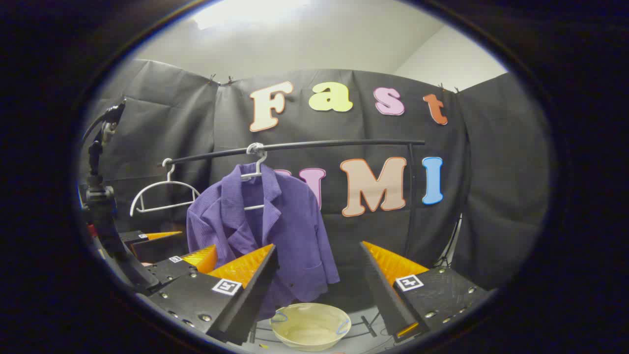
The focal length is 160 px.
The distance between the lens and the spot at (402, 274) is 74 millimeters.
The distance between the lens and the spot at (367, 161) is 728 millimeters.
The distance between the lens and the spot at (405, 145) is 724 millimeters.
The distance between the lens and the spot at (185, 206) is 594 millimeters.
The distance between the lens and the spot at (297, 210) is 466 millimeters.
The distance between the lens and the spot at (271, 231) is 405 millimeters.
